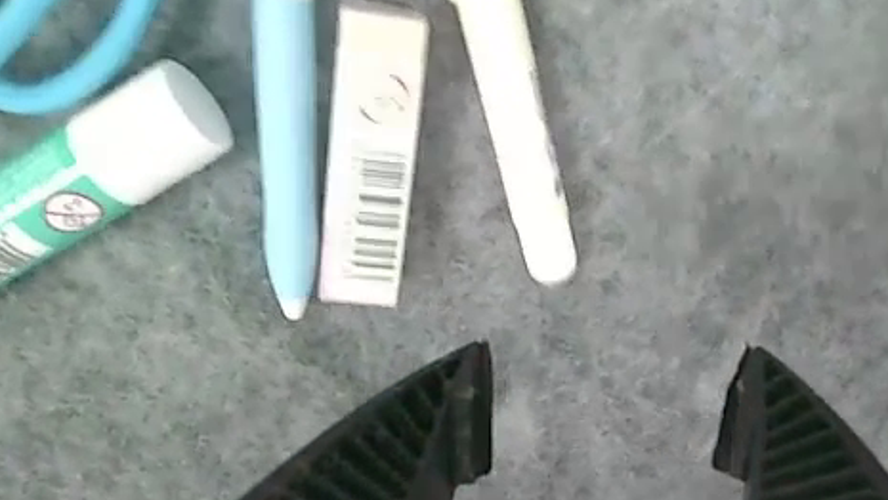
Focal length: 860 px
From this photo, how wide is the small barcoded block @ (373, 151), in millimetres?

16 mm

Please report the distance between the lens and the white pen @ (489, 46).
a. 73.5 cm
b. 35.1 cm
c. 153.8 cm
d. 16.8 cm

d

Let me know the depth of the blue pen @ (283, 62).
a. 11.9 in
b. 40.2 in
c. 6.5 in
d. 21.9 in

c

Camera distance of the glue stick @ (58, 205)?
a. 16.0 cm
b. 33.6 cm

a

